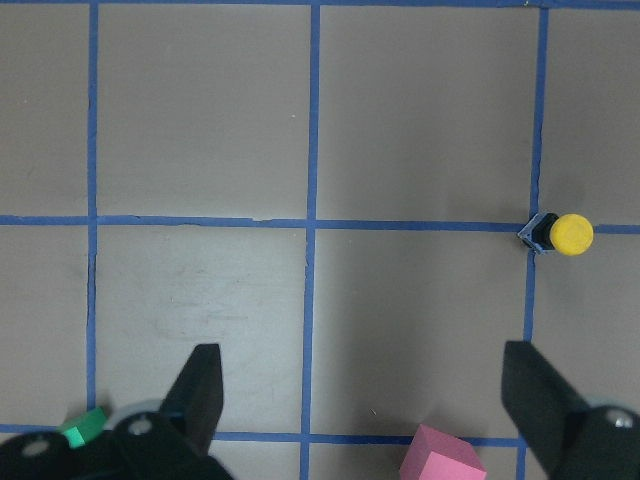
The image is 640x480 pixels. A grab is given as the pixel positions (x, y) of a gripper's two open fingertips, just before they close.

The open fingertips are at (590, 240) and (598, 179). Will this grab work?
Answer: No

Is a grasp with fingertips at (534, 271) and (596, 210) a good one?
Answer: Yes

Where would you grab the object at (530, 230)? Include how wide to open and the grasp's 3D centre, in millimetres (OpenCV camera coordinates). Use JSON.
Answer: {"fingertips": [[555, 263], [561, 203]], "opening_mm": 58, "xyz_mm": [220, -5, 448]}

